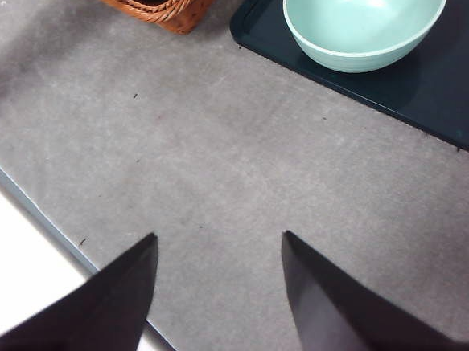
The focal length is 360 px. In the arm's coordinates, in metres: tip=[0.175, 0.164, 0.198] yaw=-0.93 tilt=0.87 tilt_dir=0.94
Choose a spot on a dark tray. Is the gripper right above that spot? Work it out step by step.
Dark tray: pixel (437, 95)
Spot straight below the gripper: (294, 294)
Gap right in the image ≈ 0.128 m
Gap up in the image ≈ 0.149 m
Image right, in the arm's axes = (cos(yaw), sin(yaw)) = (cos(-0.93), sin(-0.93)) = (0.598, -0.802)
Image up, in the arm's axes = (-sin(yaw), cos(yaw)) = (0.802, 0.598)
Move = gap right × image right + gap up × image up = 0.128 × (0.598, -0.802) + 0.149 × (0.802, 0.598) = (0.196, -0.014) m
New position = tip + move = (0.175, 0.164) + (0.196, -0.014) = (0.371, 0.150) m
Distance to move = √(0.196² + (-0.014)²) = 0.196 m
Lined up (within 0.02 m)? 0.196 ≥ 0.02, so no
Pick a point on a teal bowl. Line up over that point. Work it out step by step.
Teal bowl: pixel (364, 14)
Spot straight below the gripper: (294, 294)
Gap right in the image ≈ 0.087 m
Gap up in the image ≈ 0.243 m
Image right, in the arm's axes = (cos(yaw), sin(yaw)) = (cos(-0.93), sin(-0.93)) = (0.598, -0.802)
Image up, in the arm's axes = (-sin(yaw), cos(yaw)) = (0.802, 0.598)
Move = gap right × image right + gap up × image up = 0.087 × (0.598, -0.802) + 0.243 × (0.802, 0.598) = (0.247, 0.076) m
New position = tip + move = (0.175, 0.164) + (0.247, 0.076) = (0.422, 0.240) m
Distance to move = √(0.247² + 0.076²) = 0.258 m
Lined up to begin with (within 0.02 m)? 0.258 ≥ 0.02, so no
